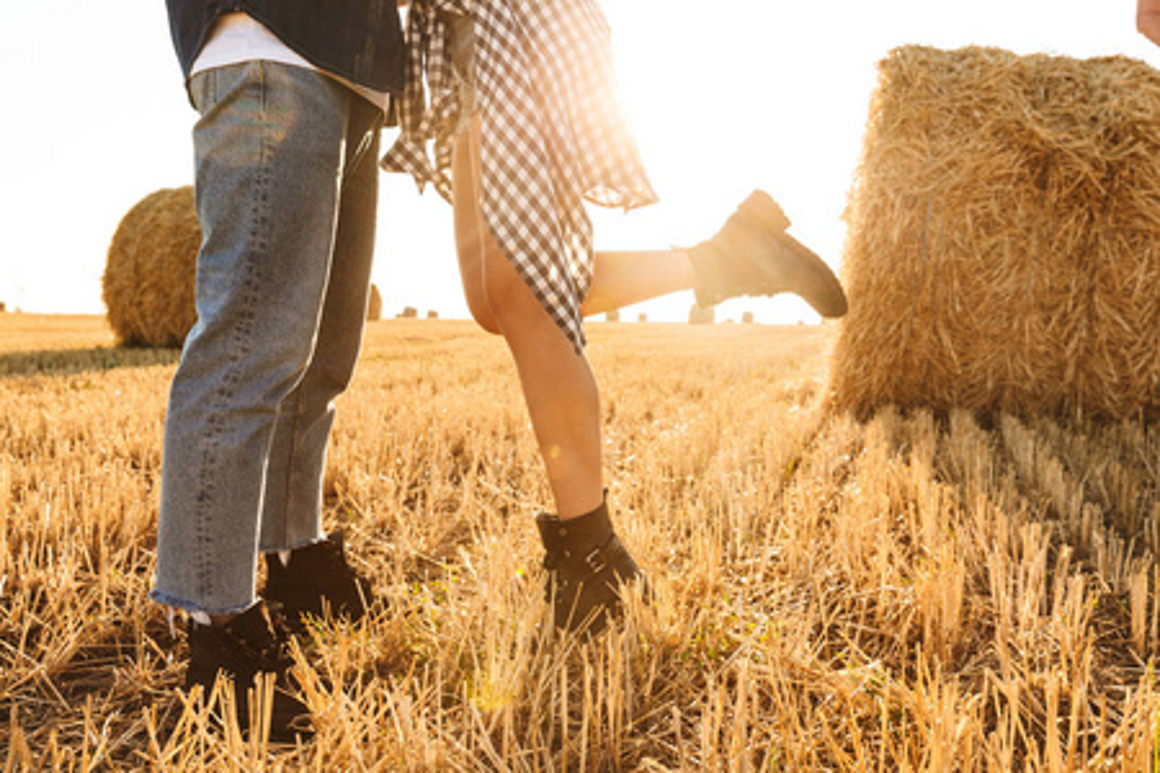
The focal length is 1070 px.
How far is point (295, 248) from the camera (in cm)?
141.8
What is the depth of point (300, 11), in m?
1.42
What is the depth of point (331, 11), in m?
1.45
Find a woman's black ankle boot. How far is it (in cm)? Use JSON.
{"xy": [583, 570], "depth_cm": 165.3}
